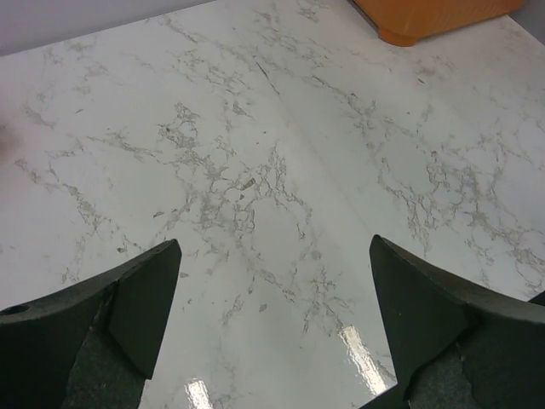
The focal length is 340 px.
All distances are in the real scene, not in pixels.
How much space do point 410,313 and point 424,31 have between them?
61.7cm

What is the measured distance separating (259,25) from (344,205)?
1.277 feet

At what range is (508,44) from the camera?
0.619 m

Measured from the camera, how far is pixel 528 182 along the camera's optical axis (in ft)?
1.589

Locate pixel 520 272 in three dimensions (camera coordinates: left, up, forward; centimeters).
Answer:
(-31.3, -8.5, 42.4)

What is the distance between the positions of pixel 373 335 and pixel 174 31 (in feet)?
1.949

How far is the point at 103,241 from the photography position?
0.421 meters

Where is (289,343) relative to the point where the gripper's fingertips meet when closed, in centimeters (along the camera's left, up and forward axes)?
(-1.6, -13.8, 22.7)

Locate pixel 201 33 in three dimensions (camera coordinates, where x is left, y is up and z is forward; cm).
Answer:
(13.7, 31.1, 59.9)

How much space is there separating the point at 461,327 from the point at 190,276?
0.366 m

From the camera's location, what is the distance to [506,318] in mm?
64

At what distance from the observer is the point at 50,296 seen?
0.283 ft

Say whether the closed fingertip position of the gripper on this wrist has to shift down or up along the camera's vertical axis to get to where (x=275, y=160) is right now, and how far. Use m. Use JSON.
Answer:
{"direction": "up", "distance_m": 0.084}

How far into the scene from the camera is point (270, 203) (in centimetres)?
45.3

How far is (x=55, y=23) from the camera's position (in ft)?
1.824

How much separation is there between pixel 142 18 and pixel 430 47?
53.3 centimetres

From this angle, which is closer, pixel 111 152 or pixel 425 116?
pixel 111 152

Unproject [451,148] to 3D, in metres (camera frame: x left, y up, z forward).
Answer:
(-0.266, 0.087, 0.506)

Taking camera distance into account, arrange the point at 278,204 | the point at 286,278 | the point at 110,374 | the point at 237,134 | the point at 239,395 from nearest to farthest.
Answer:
the point at 110,374, the point at 239,395, the point at 286,278, the point at 278,204, the point at 237,134

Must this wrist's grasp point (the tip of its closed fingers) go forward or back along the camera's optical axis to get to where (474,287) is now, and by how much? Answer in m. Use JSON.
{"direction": "back", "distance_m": 0.059}

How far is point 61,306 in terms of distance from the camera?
0.255ft

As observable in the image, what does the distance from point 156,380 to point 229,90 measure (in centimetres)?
42.1

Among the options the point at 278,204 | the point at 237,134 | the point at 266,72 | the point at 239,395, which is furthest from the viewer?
the point at 266,72

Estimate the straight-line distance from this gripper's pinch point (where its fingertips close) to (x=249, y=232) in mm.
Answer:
287

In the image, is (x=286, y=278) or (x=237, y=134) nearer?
(x=286, y=278)

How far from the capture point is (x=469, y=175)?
0.486 meters
